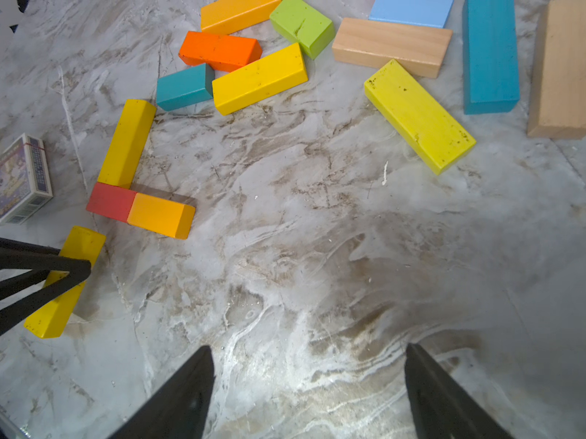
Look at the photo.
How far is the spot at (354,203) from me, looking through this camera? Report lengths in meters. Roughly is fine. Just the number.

0.19

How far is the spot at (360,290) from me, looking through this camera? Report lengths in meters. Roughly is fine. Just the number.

0.18

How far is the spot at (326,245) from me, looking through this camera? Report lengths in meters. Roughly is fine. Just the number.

0.19

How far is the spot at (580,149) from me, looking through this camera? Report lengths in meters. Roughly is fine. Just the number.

0.15

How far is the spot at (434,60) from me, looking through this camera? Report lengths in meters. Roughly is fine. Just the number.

0.18

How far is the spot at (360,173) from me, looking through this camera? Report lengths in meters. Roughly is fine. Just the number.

0.19

